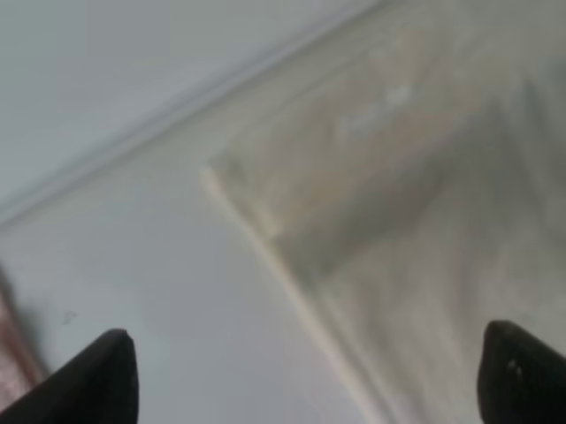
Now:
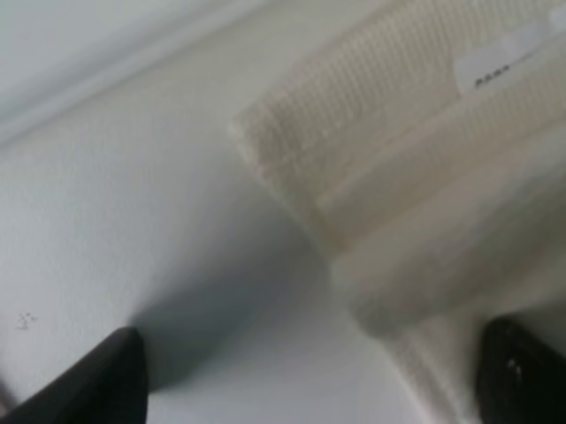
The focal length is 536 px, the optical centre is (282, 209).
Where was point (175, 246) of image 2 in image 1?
[176, 242]
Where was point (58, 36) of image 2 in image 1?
[101, 112]
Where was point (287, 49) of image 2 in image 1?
[241, 111]
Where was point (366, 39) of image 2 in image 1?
[287, 102]
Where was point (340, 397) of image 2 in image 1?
[296, 345]
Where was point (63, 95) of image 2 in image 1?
[103, 148]
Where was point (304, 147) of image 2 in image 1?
[256, 169]
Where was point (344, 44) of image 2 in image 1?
[275, 106]
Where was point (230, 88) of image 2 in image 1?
[207, 137]
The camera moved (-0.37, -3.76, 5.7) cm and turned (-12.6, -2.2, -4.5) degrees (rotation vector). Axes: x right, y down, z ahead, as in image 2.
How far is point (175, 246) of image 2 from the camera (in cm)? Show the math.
Same point in image 1: (176, 242)
Lens distortion: small
Corrected for the turn = (176, 242) rotated by (12.6, 2.2, 4.5) degrees = (199, 116)
Shift in y = 116 - 246 = -130 px
Pixels from centre = 116 - 209 = -93 px
Depth = (focal length * move down - pixels from centre * move ahead) / shift = (536 * (-3.76) - (-93) * 5.7) / (-130) = (-2015.36 - (-530.1)) / (-130) = -1485.26 / (-130) = 11.4 cm
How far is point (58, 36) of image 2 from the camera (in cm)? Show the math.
Same point in image 1: (101, 112)
Lens distortion: small
Corrected for the turn = (101, 112) rotated by (12.6, 2.2, 4.5) degrees = (125, -29)
Shift in x = 125 - 58 = 67 px
Pixels from centre = 125 - 282 = -157 px
Depth = (focal length * move right - pixels from centre * move ahead) / shift = (536 * (-0.37) - (-157) * 5.7) / 67 = (-198.32 - (-894.9)) / 67 = 696.58 / 67 = 10.4 cm
